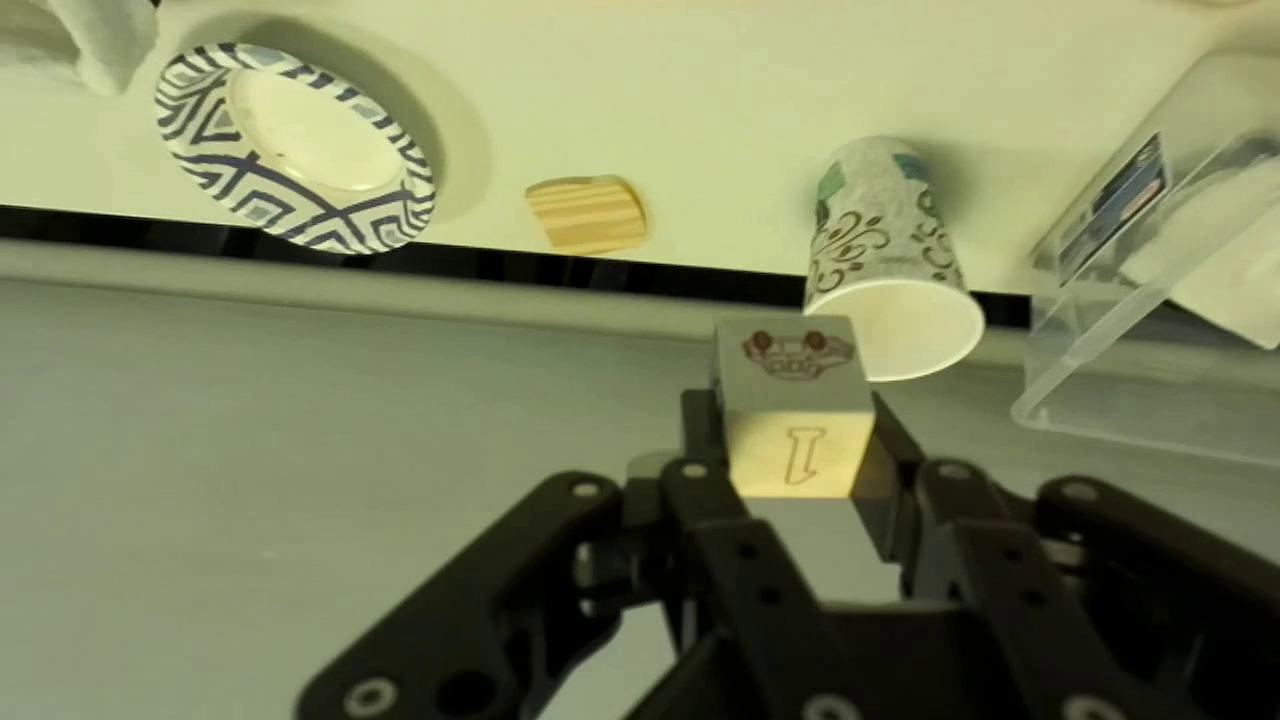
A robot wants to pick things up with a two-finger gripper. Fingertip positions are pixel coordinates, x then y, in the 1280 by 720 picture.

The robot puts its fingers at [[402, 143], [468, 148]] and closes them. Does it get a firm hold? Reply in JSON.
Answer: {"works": true}

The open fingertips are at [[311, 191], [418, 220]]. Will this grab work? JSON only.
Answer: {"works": false, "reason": "finger_hits_object"}

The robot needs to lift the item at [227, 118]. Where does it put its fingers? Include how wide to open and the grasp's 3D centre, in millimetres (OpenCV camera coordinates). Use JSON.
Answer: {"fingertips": [[361, 156], [450, 206]], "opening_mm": 59, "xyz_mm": [-147, -113, 456]}

